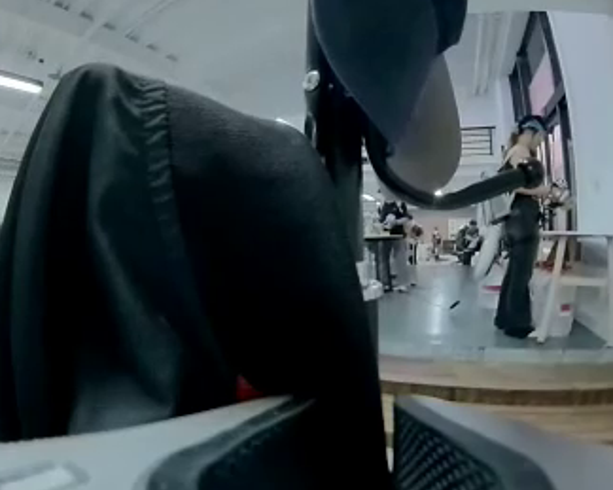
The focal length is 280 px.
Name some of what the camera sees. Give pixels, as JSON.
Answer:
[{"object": "garment", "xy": [182, 245]}]

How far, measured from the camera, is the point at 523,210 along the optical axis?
1665 mm

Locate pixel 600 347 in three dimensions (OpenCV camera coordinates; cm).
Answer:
(194.0, 69.3, 124.9)

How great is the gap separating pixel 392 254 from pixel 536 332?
2.15m

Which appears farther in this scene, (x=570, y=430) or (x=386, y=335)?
(x=386, y=335)

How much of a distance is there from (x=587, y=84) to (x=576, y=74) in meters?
0.29

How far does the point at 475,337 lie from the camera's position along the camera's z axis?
5.935 feet

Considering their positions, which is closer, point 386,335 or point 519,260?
point 519,260

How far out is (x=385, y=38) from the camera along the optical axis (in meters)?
0.11

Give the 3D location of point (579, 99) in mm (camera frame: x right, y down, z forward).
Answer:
(2537, -1443, 1815)

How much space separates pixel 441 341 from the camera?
1841mm

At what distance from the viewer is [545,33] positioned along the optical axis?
263.1 centimetres

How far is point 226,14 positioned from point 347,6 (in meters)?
2.79

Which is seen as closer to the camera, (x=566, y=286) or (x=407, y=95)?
(x=407, y=95)

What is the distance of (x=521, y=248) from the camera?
1.68 metres

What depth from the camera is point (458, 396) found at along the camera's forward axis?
1355 millimetres

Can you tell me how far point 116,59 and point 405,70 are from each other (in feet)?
10.51

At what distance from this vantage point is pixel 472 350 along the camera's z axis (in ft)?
5.34
